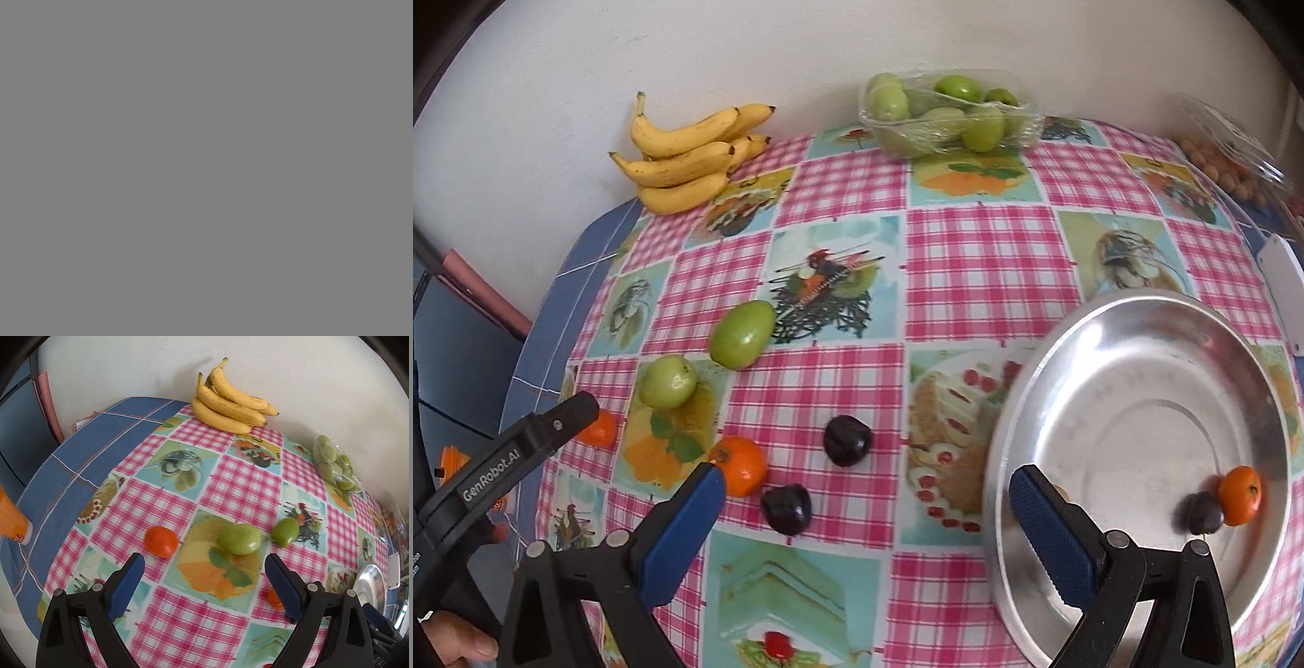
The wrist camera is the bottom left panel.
The distance from the camera to the green fruit at 240,539 comes out to 0.177 m.
A straight line from the green fruit at 240,539 to the tangerine at 161,541 would be 0.090 m long.
The green fruit at 240,539 has a width of 0.038 m.
Side to side, the width of the tangerine at 161,541 is about 0.040 m.
The tangerine at 161,541 appears at a camera distance of 0.165 m.
